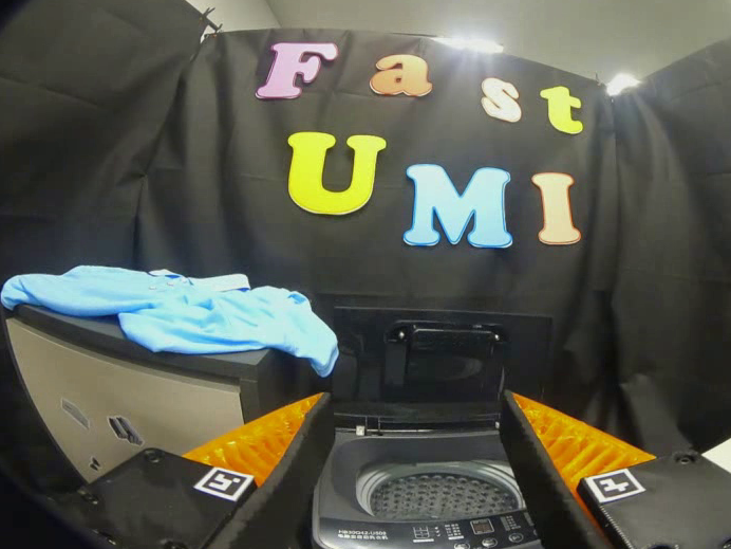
Q: Tell me the depth offset from point (396, 469) to point (579, 290). A rough figure will do. Reply in plain English.
A: Along the optical axis, point (579, 290) is offset behind point (396, 469) by 24 in.
Q: Between point (305, 103) and point (239, 474), which is nearer the lens? Reply in plain English.
A: Point (239, 474) and point (305, 103) differ in depth, and the closer of them is point (239, 474).
Q: Compute the depth of point (603, 376) in camera coordinates. A rough figure will do. Reply in plain English.
A: The depth at point (603, 376) is 38 in.
